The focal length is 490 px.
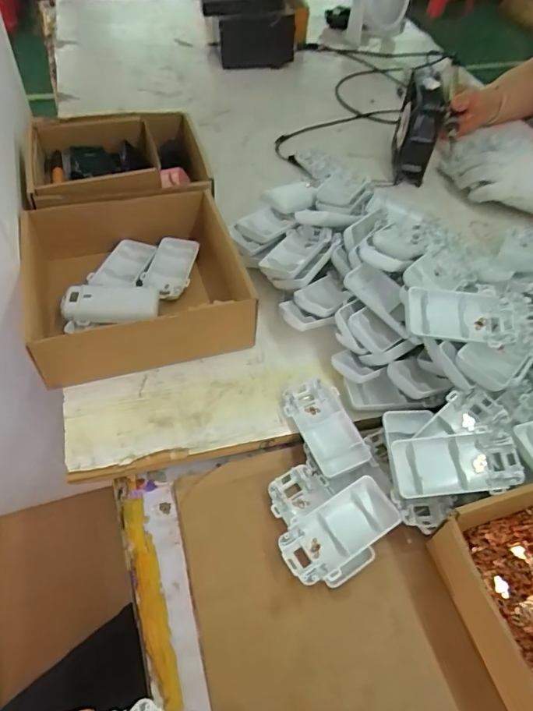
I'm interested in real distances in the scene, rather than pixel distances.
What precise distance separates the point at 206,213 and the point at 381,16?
32.54 inches

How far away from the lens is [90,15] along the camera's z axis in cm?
97.1

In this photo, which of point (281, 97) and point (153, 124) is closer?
point (153, 124)

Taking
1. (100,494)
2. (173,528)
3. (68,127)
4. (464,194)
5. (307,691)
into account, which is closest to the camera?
(307,691)

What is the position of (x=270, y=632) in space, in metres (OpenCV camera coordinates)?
(0.003, 0.204, 0.360)

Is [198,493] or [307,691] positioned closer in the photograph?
[307,691]

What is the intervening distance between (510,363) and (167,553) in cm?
32.9

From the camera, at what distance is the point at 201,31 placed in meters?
0.937

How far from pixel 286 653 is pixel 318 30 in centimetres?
114.8

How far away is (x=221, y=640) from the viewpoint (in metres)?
0.358

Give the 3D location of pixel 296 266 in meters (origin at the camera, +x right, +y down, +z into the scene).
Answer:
(0.031, -0.093, 0.508)

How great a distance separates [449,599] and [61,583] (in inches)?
24.24

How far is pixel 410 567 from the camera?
389 mm

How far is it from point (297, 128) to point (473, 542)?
0.656m

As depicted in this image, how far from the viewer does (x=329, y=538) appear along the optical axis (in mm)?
388

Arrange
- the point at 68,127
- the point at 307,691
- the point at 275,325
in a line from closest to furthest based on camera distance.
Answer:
the point at 307,691
the point at 275,325
the point at 68,127

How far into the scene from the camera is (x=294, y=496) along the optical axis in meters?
0.420

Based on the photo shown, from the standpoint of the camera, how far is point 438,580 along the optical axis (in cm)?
38.1

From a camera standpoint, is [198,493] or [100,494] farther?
[100,494]

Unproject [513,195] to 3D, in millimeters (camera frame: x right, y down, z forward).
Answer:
(326, -212, 647)

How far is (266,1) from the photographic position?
0.847 m

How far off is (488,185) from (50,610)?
871mm

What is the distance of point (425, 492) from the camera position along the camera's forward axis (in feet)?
1.222
